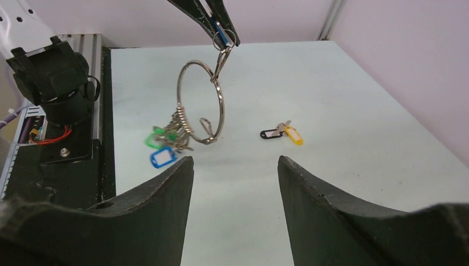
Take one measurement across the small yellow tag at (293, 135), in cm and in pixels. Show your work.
True span: about 5.0 cm
Endpoints: (286, 126), (301, 144)
Span in pixels = sqrt((301 - 286)^2 + (144 - 126)^2) = 23 px
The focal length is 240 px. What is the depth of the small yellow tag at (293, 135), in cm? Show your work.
Distance from the camera = focal length * true span / span in pixels = 240 * 5.0 / 23 = 52.2 cm
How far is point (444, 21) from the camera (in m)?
0.523
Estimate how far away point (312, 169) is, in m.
0.451
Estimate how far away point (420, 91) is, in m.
0.590
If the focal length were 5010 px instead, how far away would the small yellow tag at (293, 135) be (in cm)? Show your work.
Distance from the camera = focal length * true span / span in pixels = 5010 * 5.0 / 23 = 1089.1 cm
